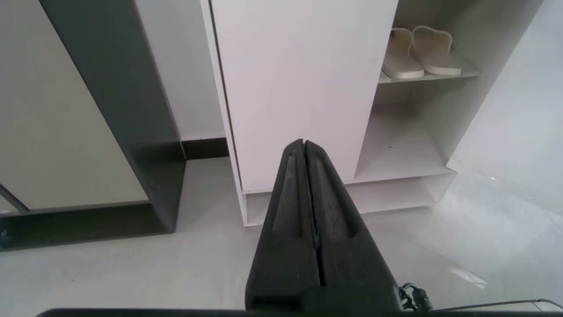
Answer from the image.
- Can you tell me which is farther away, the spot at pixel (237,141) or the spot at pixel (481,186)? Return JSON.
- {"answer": "spot at pixel (481,186)"}
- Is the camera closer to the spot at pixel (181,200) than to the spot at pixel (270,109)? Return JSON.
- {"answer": false}
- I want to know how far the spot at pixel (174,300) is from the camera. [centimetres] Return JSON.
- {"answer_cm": 63.2}
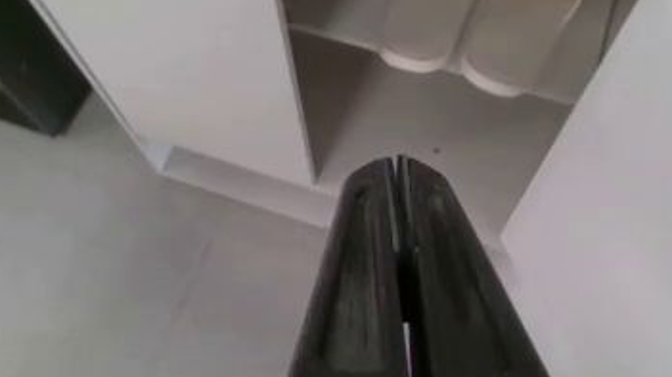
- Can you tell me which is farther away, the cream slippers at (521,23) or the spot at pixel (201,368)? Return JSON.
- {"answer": "spot at pixel (201,368)"}
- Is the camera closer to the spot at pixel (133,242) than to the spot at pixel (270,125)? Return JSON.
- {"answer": false}
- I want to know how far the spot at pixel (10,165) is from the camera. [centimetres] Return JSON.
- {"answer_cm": 106.7}
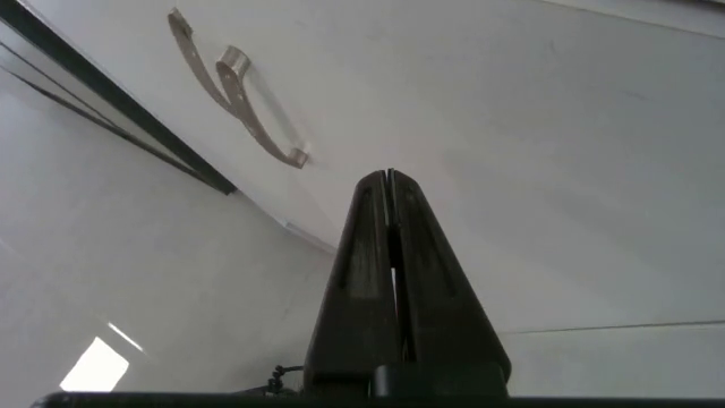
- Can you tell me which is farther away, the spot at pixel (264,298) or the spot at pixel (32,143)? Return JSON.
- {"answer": "spot at pixel (32,143)"}
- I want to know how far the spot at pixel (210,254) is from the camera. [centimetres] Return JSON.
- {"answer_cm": 98.3}
